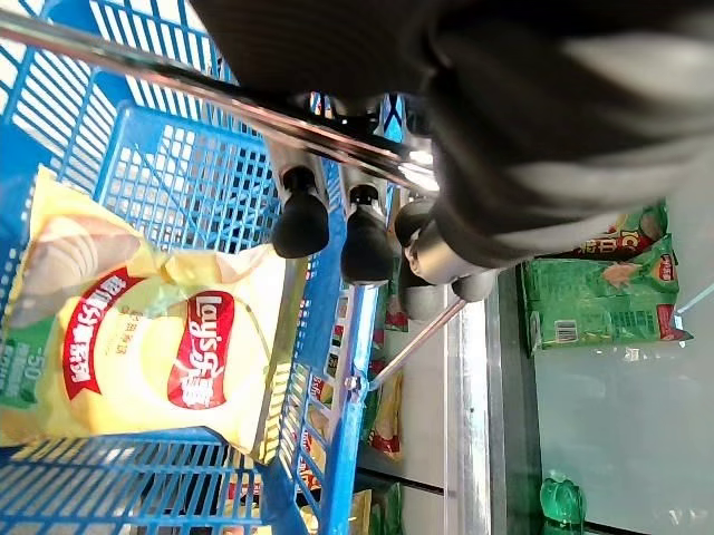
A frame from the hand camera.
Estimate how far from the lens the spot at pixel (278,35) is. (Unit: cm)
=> Approximately 6.7 centimetres.
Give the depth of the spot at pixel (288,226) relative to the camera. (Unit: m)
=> Approximately 0.113 metres.
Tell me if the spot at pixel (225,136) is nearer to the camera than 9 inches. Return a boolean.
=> False
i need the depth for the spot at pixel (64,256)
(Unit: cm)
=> Approximately 23.5 centimetres.
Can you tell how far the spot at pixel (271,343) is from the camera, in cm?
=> Approximately 29.9 centimetres.
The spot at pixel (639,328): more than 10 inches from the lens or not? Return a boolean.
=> True
